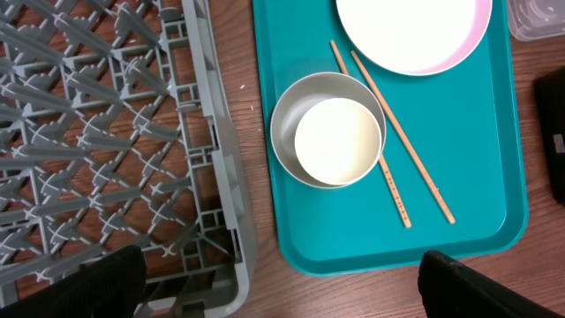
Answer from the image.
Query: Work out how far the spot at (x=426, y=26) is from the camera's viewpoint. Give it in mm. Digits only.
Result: 345
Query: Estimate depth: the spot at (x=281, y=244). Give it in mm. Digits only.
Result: 324
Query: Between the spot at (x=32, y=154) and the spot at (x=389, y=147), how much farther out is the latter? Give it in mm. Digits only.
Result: 105
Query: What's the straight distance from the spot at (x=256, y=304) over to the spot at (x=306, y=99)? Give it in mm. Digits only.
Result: 245
